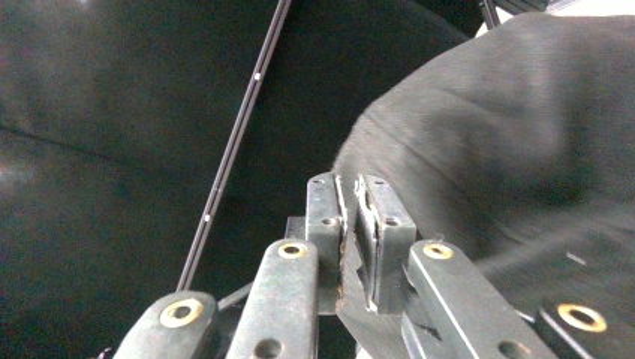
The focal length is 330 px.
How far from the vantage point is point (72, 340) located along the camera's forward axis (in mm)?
1100

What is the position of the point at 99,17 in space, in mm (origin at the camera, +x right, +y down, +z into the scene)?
(-676, -505, 1004)

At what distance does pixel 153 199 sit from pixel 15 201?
15.46 inches

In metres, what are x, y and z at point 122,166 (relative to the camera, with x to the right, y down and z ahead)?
(-0.646, -0.041, 1.074)

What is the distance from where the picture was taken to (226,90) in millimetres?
1125

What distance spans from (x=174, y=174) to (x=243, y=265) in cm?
41.6

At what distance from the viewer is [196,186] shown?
114.0 centimetres

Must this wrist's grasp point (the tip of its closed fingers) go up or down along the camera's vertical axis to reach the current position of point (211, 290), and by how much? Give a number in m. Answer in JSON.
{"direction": "down", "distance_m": 0.408}

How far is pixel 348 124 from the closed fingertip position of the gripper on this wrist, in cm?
117.7

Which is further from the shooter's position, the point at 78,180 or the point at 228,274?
the point at 228,274

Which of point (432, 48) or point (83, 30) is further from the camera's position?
point (432, 48)

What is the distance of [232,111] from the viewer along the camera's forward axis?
3.737 feet

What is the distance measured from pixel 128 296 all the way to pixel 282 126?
0.810m

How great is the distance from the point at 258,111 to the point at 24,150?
2.393 feet

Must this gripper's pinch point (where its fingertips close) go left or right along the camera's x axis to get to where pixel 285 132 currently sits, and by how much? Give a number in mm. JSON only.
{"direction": "left", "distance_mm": 125}

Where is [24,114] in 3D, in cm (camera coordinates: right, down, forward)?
(-89.2, -19.8, 98.7)

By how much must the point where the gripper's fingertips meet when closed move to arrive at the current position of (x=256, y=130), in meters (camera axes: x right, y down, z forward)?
(-0.225, -0.180, 1.061)

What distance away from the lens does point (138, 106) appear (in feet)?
3.492

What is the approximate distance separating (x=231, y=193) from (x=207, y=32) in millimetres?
557

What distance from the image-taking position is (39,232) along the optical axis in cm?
103.4

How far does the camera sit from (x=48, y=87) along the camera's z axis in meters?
0.994

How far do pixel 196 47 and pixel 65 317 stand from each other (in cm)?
101.2

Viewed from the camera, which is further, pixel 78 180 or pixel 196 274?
pixel 196 274

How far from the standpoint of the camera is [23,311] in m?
1.050

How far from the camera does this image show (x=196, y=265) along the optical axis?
3.792 feet
